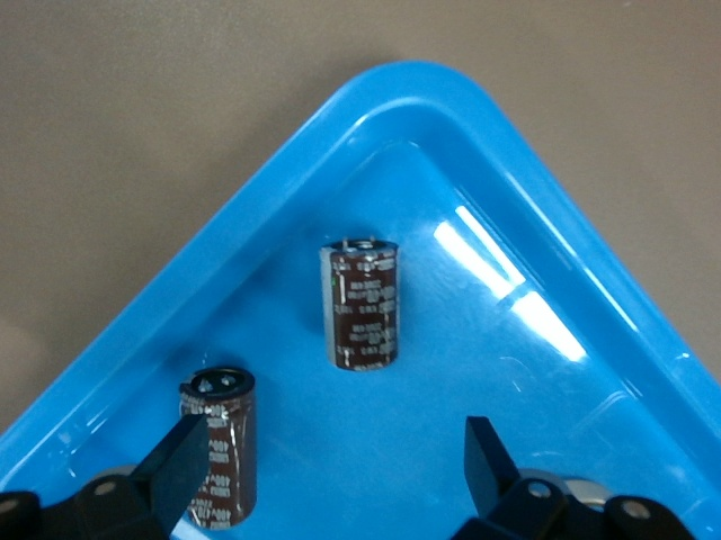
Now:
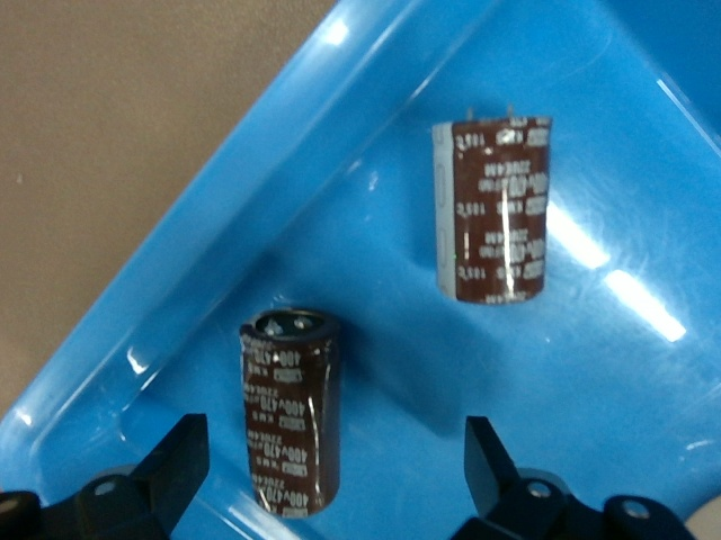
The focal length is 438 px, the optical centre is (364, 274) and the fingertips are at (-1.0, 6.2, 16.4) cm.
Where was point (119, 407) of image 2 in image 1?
[70, 451]
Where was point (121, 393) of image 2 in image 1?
[73, 439]
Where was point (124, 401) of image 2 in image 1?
[74, 445]
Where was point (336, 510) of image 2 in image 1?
[253, 522]
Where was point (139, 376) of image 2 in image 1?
[89, 425]
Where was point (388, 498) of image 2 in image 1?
[294, 511]
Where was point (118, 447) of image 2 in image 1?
[68, 481]
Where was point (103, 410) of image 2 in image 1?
[57, 453]
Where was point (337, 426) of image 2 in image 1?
[254, 457]
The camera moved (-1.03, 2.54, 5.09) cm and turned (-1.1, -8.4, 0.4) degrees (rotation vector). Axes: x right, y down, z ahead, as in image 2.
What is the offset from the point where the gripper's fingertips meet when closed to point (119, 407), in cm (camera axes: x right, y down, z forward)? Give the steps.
Match in image 1: (70, 451)
Lens distortion: small
Corrected for the turn = (70, 451) rotated by (1.1, 8.4, -0.4) degrees = (158, 429)
Parallax in x = 158 − 119 = 39 px
Pixels from centre = 158 − 364 = -206 px
Depth = (focal length × move right − pixels from centre × move ahead) ÷ parallax = (438 × (-1.03) − (-206) × 5.09) ÷ 39 = (-451.14 − (-1048.54)) ÷ 39 = 597.4 ÷ 39 = 15.3 cm
Right of the camera = (x − centre x) × depth ÷ focal length = (119 − 364) × 15.3 ÷ 438 = -8.6 cm
Down from the camera = (y − centre y) × depth ÷ focal length = (407 − 274) × 15.3 ÷ 438 = 4.6 cm
Offset = (right, down, depth) − fingertips = (-8.6, 4.6, 15.3) − (-1.0, 6.2, 16.4) = (-7.6, -1.6, -1.1) cm
Between the fingers? no
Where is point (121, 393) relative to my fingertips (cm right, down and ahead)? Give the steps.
Match in image 1: (73, 439)
Lens distortion: small
Corrected for the turn = (73, 439) rotated by (1.1, 8.4, -0.4) degrees = (160, 419)
Parallax in x = 160 − 121 = 39 px
Pixels from centre = 160 − 364 = -204 px
Depth = (focal length × move right − pixels from centre × move ahead) ÷ parallax = (438 × (-1.03) − (-204) × 5.09) ÷ 39 = (-451.14 − (-1038.36)) ÷ 39 = 587.22 ÷ 39 = 15.1 cm
Right of the camera = (x − centre x) × depth ÷ focal length = (121 − 364) × 15.1 ÷ 438 = -8.4 cm
Down from the camera = (y − centre y) × depth ÷ focal length = (393 − 274) × 15.1 ÷ 438 = 4.1 cm
Offset = (right, down, depth) − fingertips = (-8.4, 4.1, 15.1) − (-1.0, 6.2, 16.4) = (-7.4, -2.1, -1.3) cm
Between the fingers? no
